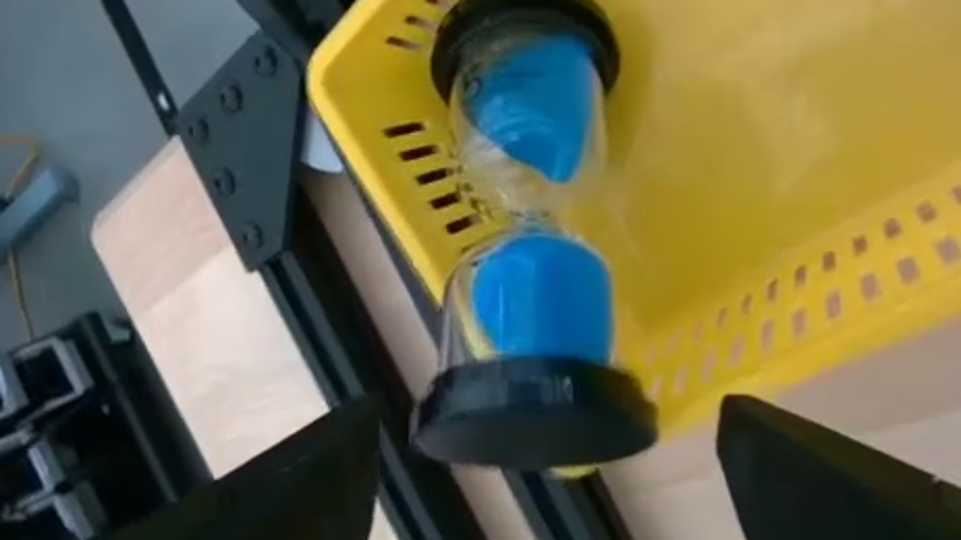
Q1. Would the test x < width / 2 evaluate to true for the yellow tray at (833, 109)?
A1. No

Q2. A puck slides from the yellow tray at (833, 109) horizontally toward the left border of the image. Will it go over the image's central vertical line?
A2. Yes

